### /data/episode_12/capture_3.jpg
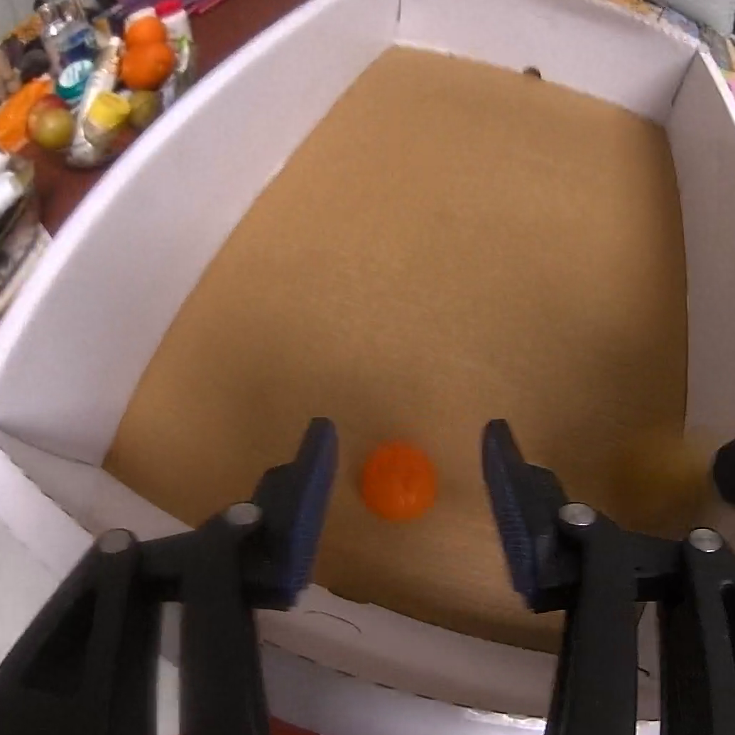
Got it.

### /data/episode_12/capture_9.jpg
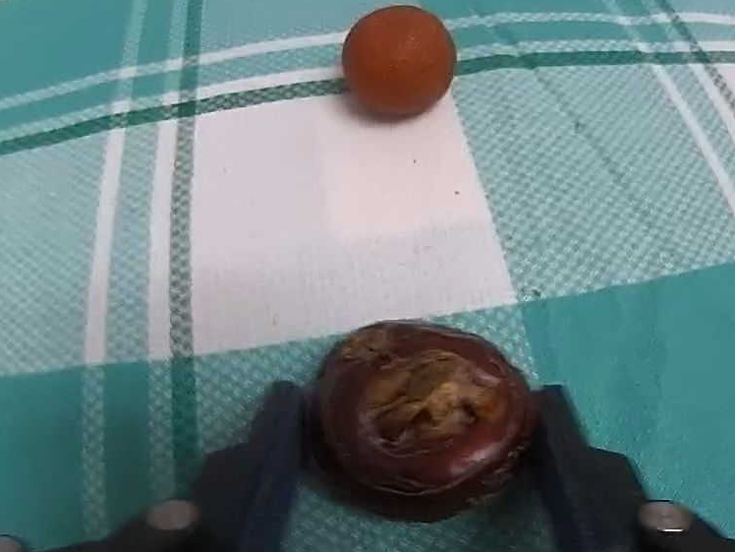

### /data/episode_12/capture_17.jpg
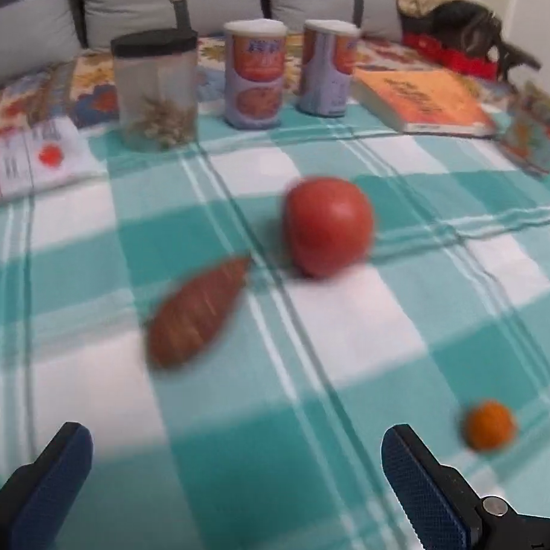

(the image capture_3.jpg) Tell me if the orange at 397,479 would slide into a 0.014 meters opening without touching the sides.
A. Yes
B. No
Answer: B.
